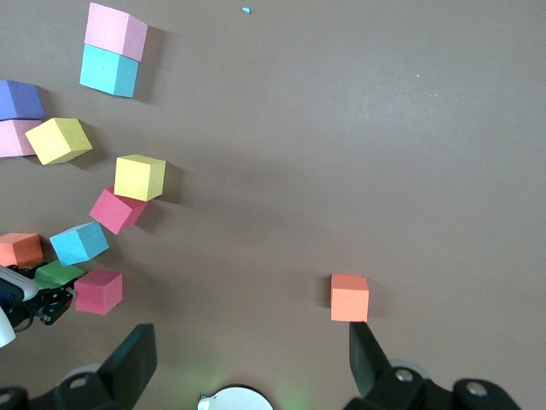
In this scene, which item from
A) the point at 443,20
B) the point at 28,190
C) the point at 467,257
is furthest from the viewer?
the point at 28,190

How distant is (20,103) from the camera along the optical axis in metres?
0.555

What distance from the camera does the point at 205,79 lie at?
0.552 metres

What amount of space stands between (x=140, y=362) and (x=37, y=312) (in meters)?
0.512

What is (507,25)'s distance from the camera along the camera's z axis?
1.582 feet

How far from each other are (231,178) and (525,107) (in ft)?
1.576

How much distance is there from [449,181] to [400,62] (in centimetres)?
20.7

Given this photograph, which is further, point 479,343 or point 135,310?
point 135,310

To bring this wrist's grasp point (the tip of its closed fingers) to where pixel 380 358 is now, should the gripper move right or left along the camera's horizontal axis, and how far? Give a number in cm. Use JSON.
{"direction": "right", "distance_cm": 4.9}

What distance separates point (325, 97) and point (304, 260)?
286mm

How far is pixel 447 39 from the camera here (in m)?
0.496

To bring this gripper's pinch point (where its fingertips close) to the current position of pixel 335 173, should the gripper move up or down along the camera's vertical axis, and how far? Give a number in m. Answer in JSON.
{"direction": "up", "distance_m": 0.115}

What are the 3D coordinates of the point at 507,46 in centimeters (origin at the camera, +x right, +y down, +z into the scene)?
(34.7, -23.8, 48.8)

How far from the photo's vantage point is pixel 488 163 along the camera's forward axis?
529 mm

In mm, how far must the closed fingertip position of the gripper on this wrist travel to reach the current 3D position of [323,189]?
428

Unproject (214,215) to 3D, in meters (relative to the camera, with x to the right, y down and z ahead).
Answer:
(-0.111, 0.017, 0.607)

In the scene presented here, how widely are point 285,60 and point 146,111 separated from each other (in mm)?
256

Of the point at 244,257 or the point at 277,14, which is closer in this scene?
the point at 277,14

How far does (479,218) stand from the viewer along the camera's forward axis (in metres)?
0.550

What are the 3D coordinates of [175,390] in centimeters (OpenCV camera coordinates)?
(-21.6, 39.9, 70.9)

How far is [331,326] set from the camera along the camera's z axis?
0.630 metres

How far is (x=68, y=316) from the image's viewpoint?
0.698m

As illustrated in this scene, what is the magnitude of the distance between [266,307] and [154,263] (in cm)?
23.5

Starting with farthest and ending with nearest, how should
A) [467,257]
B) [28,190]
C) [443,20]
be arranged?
1. [28,190]
2. [467,257]
3. [443,20]

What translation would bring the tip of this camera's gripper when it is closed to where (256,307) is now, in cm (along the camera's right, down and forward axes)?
(-2.5, 13.7, 47.6)

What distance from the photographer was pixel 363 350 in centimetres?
12.4

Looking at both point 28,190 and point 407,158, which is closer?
point 407,158
